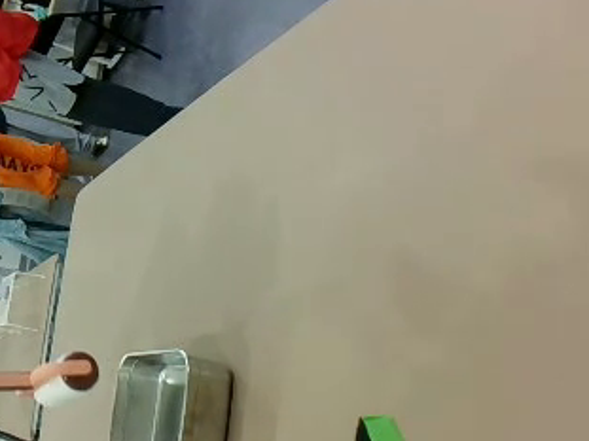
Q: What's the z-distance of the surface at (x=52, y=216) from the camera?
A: about 3.504 m
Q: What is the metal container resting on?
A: The beige tabletop.
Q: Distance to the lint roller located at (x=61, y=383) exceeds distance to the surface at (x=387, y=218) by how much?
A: about 0.102 m
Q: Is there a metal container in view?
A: Yes, there is.
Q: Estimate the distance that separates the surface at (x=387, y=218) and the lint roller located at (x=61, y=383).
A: about 0.355 m
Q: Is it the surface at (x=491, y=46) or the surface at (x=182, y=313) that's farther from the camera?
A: the surface at (x=182, y=313)
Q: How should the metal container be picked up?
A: Grip it by its rim.
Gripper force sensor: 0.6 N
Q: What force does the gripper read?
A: The gripper force sensor reads 0.6 N.
